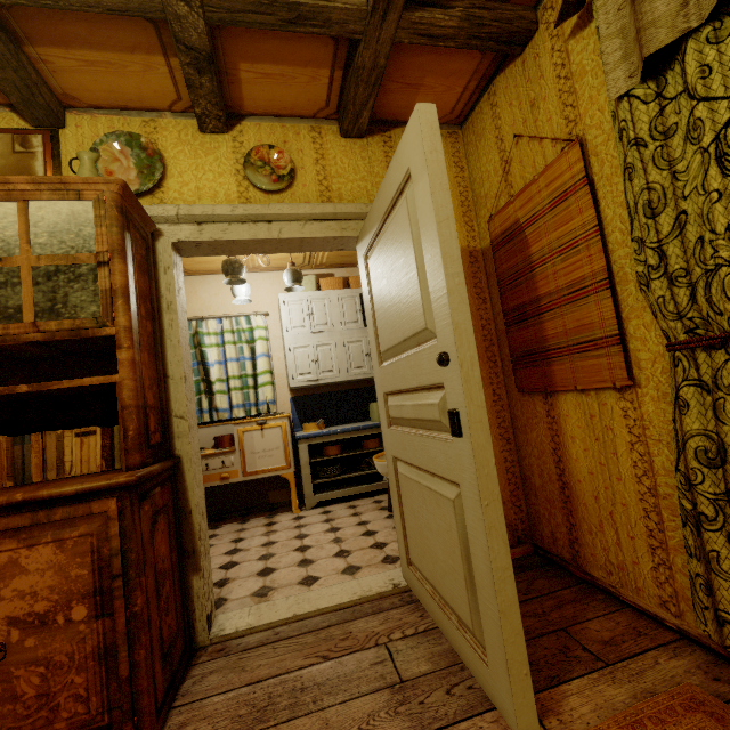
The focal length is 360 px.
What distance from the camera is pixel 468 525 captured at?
1.28 metres

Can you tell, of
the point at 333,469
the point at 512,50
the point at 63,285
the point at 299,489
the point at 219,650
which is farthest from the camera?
the point at 299,489

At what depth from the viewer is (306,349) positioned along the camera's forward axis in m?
4.28

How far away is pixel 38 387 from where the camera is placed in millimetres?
1440

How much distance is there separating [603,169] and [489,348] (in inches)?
44.9

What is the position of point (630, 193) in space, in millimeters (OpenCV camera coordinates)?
(986, -638, 1356)

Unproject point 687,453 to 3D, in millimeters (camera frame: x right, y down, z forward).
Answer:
(1098, 301, 1244)

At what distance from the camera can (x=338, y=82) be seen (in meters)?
2.10

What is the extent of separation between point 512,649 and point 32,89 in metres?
3.08

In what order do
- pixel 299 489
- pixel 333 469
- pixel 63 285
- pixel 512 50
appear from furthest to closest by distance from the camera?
pixel 299 489
pixel 333 469
pixel 512 50
pixel 63 285

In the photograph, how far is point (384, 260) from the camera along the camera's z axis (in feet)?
6.00

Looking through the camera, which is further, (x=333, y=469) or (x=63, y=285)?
(x=333, y=469)

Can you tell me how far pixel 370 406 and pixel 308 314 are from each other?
4.50ft

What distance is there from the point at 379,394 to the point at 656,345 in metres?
1.34

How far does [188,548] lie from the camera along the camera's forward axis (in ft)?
6.12

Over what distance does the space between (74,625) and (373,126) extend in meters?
2.94

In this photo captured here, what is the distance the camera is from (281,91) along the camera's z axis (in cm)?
210

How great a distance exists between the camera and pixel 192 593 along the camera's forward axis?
6.06 feet

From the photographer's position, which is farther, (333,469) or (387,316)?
(333,469)

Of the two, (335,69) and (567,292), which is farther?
(335,69)

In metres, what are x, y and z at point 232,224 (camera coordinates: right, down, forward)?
(-0.77, -0.81, 2.11)

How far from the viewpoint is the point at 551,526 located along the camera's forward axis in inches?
84.1

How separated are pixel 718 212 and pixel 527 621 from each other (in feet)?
5.80
